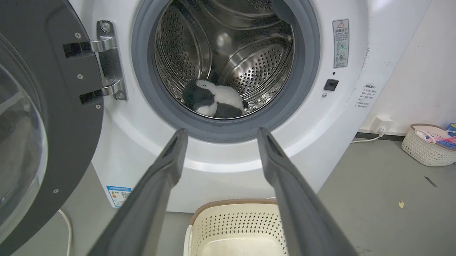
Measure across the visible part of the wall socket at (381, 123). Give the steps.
Actual size ≈ 10.4 cm
Endpoints: (376, 132), (386, 117)
Size in the image = √((386 − 376)² + (132 − 117)²) = 18 px
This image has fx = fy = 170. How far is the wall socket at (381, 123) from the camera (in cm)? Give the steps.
Distance from the camera = focal length × actual size / size in the image = 170 × 10.4 / 18 = 98.2 cm
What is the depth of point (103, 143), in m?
0.39
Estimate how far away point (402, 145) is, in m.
1.03
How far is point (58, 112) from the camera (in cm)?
24.4
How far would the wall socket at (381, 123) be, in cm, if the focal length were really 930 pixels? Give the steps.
Distance from the camera = focal length × actual size / size in the image = 930 × 10.4 / 18 = 537.3 cm
